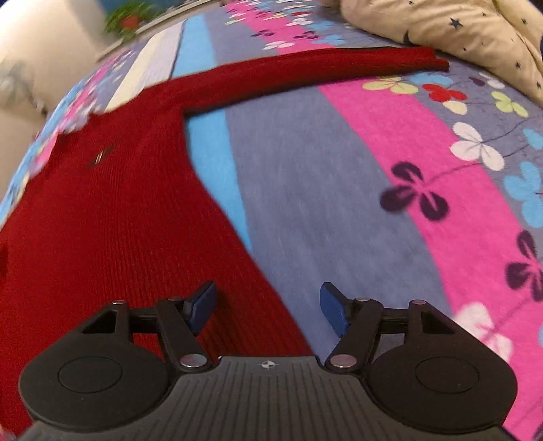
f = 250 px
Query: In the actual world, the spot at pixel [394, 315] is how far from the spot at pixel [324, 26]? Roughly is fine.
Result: My estimate is 64 cm.
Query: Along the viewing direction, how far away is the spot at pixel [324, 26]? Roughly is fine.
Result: About 46 cm from the camera.
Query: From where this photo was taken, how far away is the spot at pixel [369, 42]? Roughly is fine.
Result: The depth is 37 cm.
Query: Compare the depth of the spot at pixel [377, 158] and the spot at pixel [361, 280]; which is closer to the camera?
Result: I'd say the spot at pixel [361, 280].
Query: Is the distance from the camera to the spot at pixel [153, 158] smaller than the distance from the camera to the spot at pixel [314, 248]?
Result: no
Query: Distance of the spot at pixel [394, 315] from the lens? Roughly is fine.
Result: Roughly 8 cm.
